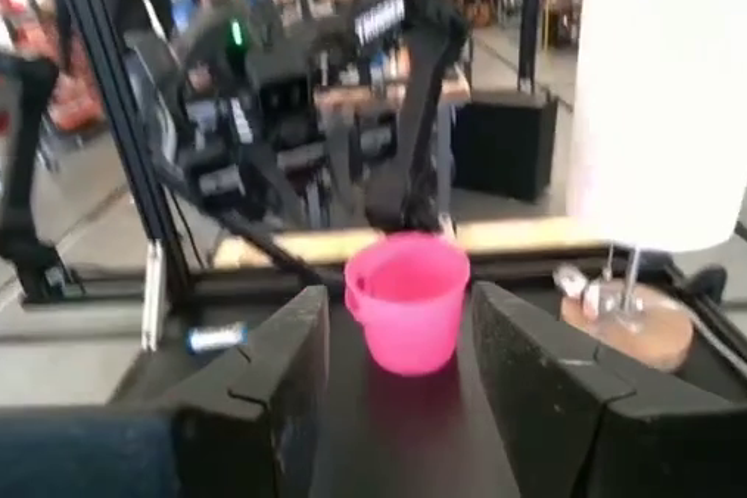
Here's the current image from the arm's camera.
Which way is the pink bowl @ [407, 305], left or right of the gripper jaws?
Right
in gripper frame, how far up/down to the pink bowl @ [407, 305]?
Down 7.7 inches
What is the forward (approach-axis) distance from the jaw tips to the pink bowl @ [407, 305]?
13.7 inches
